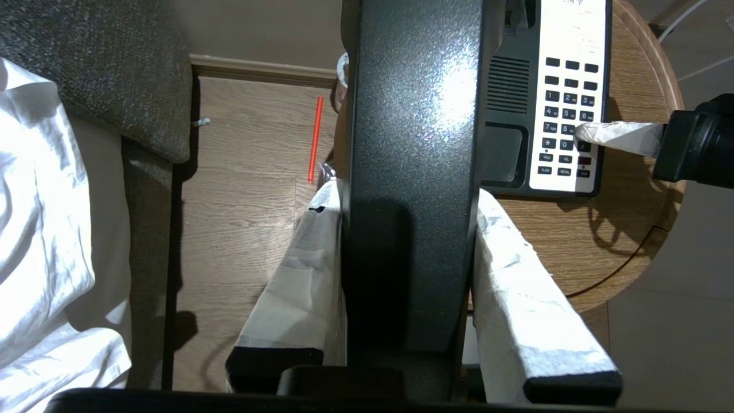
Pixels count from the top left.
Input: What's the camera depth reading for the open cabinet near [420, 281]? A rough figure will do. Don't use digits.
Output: no open cabinet visible
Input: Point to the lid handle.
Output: not in this picture
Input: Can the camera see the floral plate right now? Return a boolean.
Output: false
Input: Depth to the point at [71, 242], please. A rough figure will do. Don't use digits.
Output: thirty-five centimetres
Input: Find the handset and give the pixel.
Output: [409, 115]
